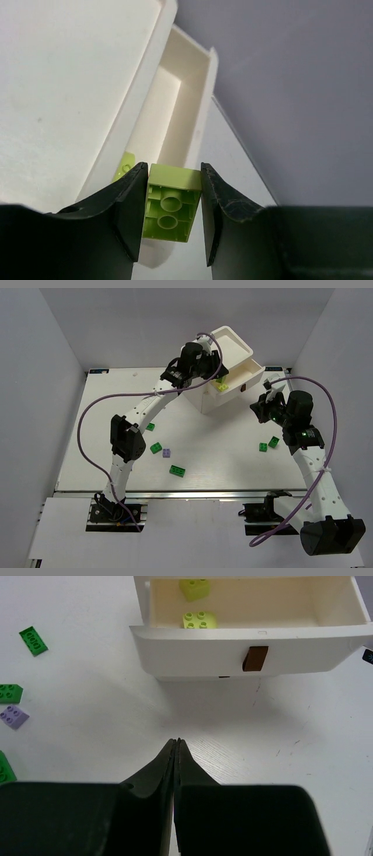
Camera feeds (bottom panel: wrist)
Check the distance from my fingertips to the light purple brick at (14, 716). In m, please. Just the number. 0.402
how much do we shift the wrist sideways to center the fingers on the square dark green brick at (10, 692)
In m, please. 0.324 to the left
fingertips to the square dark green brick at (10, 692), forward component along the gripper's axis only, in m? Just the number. 0.221
